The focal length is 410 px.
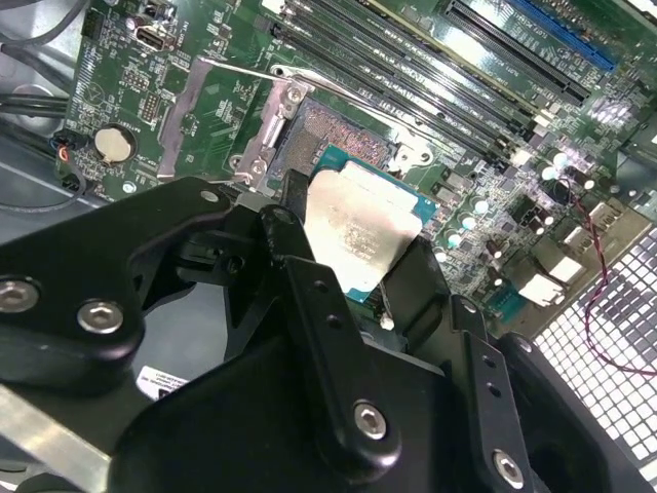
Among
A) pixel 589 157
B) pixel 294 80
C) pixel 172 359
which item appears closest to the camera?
pixel 172 359

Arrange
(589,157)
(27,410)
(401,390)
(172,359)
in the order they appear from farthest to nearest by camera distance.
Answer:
1. (589,157)
2. (172,359)
3. (401,390)
4. (27,410)

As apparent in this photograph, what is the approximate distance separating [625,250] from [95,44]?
30.6 cm

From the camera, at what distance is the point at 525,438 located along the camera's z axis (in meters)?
0.098

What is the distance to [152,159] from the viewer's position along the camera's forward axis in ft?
0.787

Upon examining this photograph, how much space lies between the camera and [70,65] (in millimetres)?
227

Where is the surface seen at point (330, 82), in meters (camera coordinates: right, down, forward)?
(0.002, -0.086, 0.215)

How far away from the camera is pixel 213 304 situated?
23.3cm

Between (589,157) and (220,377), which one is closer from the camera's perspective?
(220,377)

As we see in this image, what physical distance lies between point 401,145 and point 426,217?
0.098 metres

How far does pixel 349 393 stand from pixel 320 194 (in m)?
0.084

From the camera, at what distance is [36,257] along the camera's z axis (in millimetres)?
64

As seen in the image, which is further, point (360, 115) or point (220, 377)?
point (360, 115)

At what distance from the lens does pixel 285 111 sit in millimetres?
221

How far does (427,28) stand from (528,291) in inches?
6.38

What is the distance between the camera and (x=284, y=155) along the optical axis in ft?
0.765

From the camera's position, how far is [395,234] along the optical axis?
14.5cm

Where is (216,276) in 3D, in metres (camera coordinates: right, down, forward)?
(-0.028, 0.008, 0.104)

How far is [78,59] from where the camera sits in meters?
0.212

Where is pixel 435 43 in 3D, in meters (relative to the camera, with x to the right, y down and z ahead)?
(0.055, -0.102, 0.205)

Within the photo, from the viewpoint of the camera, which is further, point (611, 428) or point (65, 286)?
point (611, 428)

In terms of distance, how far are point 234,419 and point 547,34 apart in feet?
0.762

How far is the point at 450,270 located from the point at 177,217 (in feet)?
0.726
